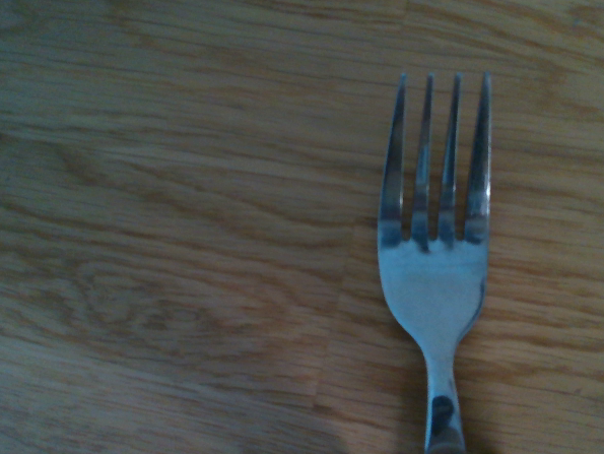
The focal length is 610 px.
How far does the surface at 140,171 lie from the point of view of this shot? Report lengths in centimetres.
16.4 cm
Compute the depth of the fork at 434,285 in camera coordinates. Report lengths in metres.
0.149 m
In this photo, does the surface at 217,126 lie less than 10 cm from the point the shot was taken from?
no
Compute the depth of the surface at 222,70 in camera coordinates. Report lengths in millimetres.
167 mm
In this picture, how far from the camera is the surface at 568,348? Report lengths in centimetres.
15.2 cm
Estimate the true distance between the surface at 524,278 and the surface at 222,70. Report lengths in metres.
0.096 m
